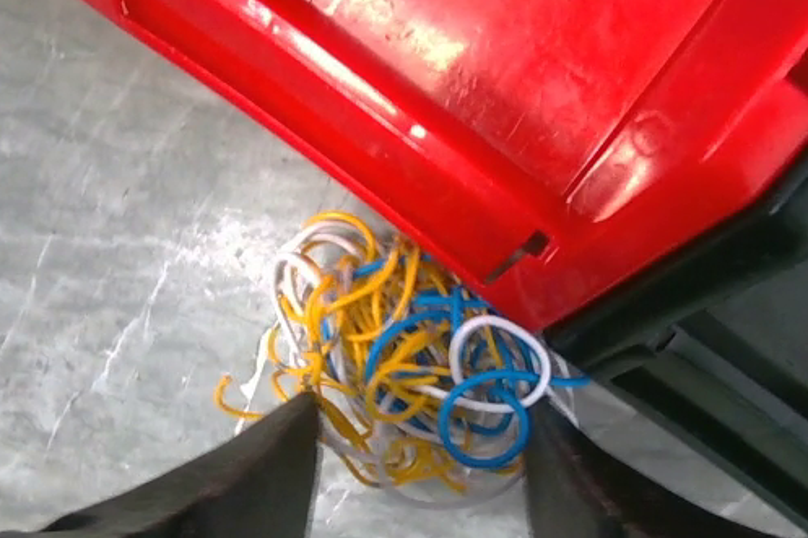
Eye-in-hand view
**Question:** Compute the distance along the gripper's forward axis from the finger tips to the red bin near column 447, row 75. [cm]
**Answer:** 6.3 centimetres

